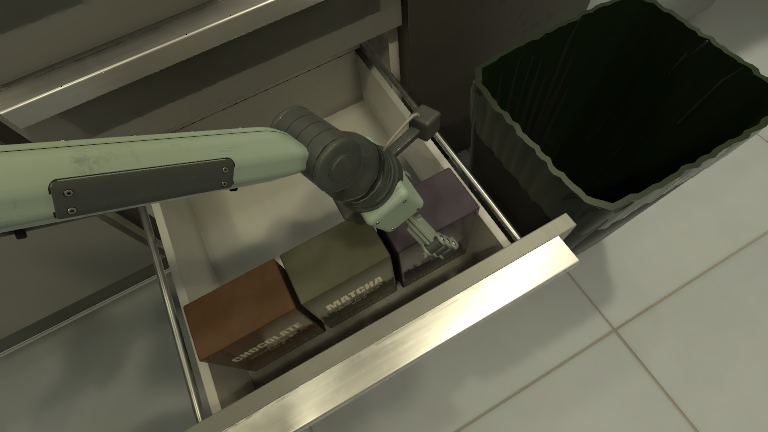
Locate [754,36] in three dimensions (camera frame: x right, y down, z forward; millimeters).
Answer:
(1015, -492, 1045)

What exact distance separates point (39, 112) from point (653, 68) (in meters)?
0.795

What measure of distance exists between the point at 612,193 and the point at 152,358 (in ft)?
3.304

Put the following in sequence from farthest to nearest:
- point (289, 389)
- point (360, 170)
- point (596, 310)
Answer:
point (596, 310) > point (289, 389) > point (360, 170)

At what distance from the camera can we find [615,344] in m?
0.738

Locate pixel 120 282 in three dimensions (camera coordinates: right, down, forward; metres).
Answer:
(-0.574, 0.145, 0.830)

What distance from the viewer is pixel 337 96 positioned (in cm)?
77.3

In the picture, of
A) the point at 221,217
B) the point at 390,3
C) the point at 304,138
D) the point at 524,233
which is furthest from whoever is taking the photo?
the point at 221,217

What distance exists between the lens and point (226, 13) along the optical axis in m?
0.410

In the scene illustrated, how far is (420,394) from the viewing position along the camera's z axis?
728 millimetres

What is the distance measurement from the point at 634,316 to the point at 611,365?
0.113 m

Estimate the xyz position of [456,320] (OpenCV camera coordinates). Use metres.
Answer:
(0.072, 0.104, 0.379)

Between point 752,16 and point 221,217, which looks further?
point 752,16

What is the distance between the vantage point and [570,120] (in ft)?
2.494

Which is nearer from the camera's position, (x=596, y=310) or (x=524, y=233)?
(x=524, y=233)

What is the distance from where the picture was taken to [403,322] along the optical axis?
38.3 centimetres

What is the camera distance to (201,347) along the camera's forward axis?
1.470 feet

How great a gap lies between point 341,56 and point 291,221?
31.7cm

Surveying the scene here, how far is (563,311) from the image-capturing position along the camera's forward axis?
77.2 centimetres

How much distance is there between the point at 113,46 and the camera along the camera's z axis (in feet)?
1.318

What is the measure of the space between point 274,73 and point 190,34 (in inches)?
5.39

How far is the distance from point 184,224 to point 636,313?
86.8 centimetres

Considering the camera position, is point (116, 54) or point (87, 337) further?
point (87, 337)
